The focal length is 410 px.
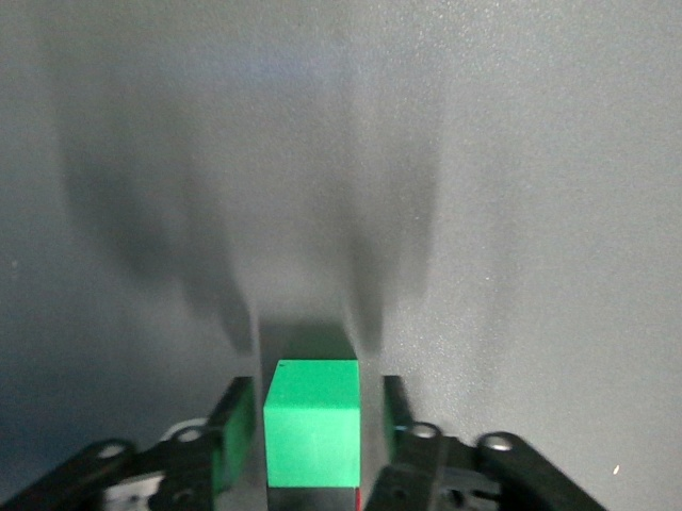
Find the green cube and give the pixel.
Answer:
(311, 435)

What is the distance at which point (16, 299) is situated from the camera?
0.568ft

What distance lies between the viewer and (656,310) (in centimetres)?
16.7

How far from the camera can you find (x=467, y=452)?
0.113 m

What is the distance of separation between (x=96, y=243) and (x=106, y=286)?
0.061ft

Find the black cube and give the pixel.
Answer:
(311, 498)

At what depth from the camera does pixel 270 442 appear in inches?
5.36

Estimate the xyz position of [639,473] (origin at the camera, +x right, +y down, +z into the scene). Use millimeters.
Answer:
(136, 98, 189)

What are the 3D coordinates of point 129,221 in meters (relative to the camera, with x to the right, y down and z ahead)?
(-0.085, -0.015, 0.163)

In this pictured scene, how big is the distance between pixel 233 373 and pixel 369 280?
0.239ft

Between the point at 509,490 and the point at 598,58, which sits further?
the point at 598,58

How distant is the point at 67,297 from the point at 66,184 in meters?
0.048

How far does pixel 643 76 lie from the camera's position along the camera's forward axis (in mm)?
144

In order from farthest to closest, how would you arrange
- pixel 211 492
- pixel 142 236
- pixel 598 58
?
pixel 142 236
pixel 598 58
pixel 211 492

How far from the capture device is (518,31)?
14.1cm

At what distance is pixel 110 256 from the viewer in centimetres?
16.7

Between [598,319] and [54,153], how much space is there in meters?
0.226

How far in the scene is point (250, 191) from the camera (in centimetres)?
15.9
